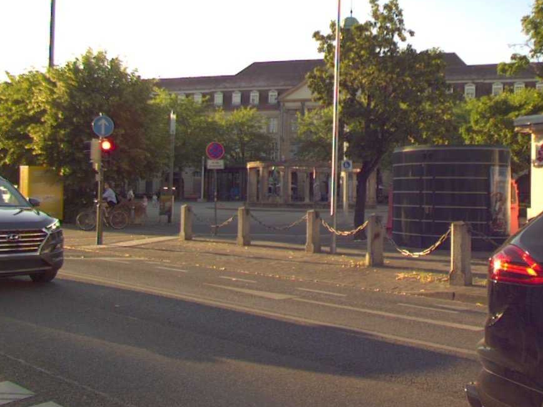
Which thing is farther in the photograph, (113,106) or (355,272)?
(113,106)

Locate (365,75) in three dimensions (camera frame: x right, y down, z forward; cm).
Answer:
(332, -442, 2172)

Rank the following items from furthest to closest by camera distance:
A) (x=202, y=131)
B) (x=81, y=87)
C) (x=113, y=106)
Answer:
(x=202, y=131) > (x=81, y=87) > (x=113, y=106)

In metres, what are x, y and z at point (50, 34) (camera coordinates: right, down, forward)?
(-9.89, -7.43, 28.93)

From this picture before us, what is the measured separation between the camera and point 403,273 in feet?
38.9

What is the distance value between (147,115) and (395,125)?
12.9 metres

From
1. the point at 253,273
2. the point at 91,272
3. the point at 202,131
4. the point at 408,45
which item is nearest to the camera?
the point at 91,272

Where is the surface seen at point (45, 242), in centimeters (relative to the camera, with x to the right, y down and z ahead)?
(-326, 54, 955)

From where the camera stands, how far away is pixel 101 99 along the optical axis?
85.7 feet

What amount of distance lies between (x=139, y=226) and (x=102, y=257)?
12224 mm

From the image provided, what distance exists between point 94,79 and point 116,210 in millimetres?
6002

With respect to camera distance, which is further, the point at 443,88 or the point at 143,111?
the point at 143,111

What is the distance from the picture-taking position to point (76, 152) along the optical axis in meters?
26.5

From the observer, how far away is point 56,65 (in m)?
31.4

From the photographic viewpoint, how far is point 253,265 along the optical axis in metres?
14.0

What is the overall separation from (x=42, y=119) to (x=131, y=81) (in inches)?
170

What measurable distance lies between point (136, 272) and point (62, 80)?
18522 mm

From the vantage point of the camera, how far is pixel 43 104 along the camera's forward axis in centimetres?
2704

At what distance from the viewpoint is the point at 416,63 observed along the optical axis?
18.3m

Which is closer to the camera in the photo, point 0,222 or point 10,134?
point 0,222

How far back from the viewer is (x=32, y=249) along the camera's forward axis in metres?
9.43

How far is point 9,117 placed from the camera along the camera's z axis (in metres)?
29.1

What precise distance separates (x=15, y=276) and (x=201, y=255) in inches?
237
